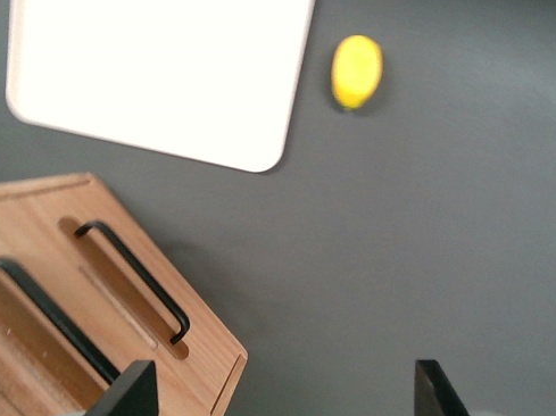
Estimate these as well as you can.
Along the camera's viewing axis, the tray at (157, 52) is 57.9cm out.
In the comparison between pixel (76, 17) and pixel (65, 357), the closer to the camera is pixel (65, 357).
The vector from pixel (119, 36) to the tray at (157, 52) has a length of 5.3cm.
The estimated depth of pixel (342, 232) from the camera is 58.8cm.
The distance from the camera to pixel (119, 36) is 58.3cm.
